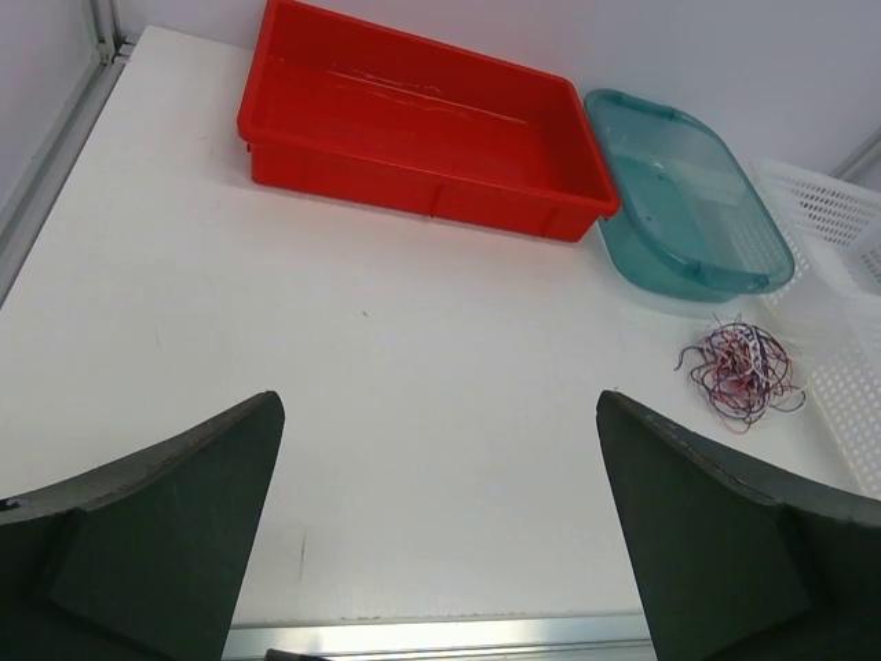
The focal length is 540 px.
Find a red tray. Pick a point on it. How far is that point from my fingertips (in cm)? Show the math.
Where the fingertips would meet: pixel (421, 402), depth ≈ 14.9 cm
Red tray: pixel (362, 110), depth ≈ 73.3 cm
Forward = object depth − fingertip depth = 73.3 − 14.9 = 58.4 cm
Right of the fingertips ≈ -8.6 cm
Down from the fingertips ≈ -33.3 cm
Distance = √(forward² + right² + down²) = √(58.4² + (-8.6)² + (-33.3)²) = 67.8 cm
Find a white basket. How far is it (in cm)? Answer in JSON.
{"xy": [828, 309], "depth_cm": 63.7}
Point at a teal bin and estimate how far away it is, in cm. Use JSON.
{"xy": [693, 234], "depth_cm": 79.2}
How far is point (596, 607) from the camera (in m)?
0.433
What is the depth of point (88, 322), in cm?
45.3
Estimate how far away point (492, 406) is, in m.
0.517
